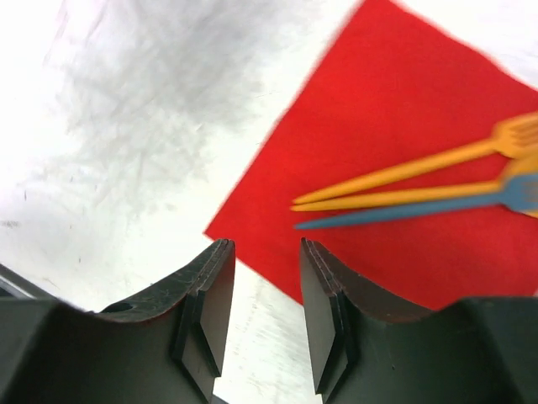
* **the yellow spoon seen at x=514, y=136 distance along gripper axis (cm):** 8
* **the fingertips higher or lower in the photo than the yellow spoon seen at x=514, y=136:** lower
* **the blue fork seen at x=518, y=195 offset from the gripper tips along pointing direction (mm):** 50
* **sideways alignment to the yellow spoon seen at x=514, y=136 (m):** right by 0.16
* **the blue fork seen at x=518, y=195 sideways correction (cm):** right by 16
